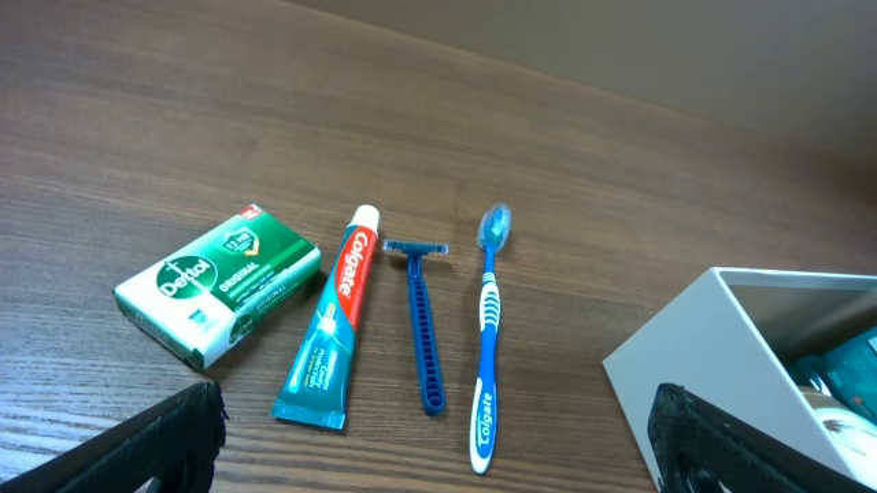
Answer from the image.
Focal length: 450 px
Compute the lateral displacement of the green soap carton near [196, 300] from the center of the fingertips. I need it in cm. A rough figure will do. Leave out the unit. Use signs: + is left.
Answer: 12
How far ahead, along the approach direction, is the green soap carton from the gripper fingers? I need it in cm. A rough figure will do. Leave out the unit.
Answer: 11
